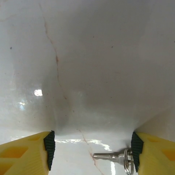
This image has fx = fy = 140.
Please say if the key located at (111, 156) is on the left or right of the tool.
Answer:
I'd say right.
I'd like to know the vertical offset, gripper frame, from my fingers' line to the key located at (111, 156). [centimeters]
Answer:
That's 1.7 centimeters down, gripper frame.
